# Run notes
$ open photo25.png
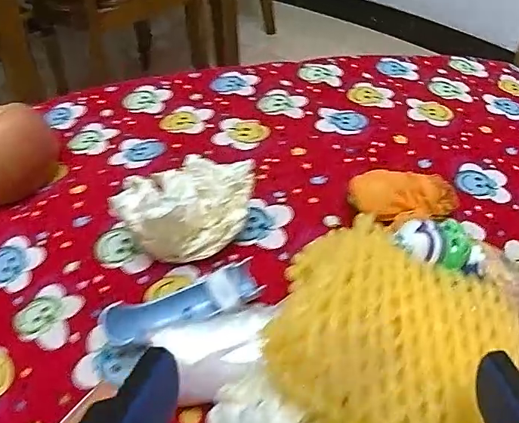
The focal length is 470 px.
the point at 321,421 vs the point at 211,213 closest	the point at 321,421
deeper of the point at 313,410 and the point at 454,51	the point at 454,51
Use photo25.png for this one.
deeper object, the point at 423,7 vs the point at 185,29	the point at 185,29
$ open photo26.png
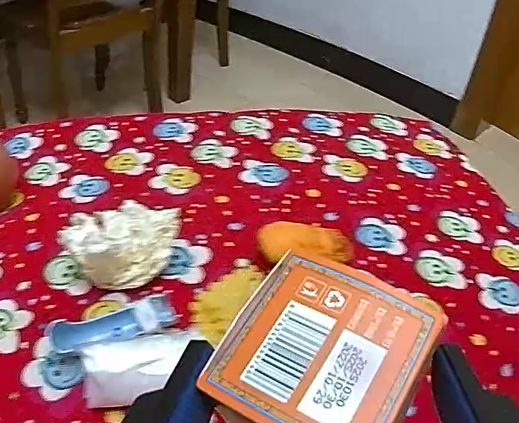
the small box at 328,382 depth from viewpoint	0.1 m
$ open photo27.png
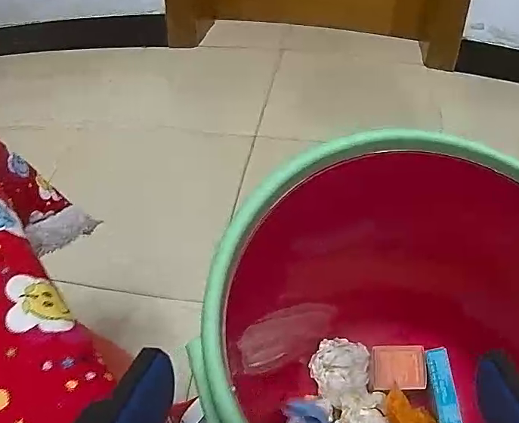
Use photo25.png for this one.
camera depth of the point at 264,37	1.8 m
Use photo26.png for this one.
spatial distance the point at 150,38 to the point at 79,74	0.6 m
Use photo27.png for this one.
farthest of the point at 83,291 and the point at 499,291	the point at 83,291
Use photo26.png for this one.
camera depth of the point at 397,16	1.7 m
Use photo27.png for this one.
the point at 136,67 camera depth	1.5 m
